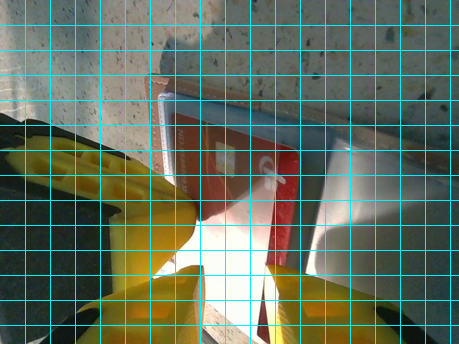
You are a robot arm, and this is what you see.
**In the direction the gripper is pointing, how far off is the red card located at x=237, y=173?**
Around 1.6 cm forward.

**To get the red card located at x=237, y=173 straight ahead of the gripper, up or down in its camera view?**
The answer is up.

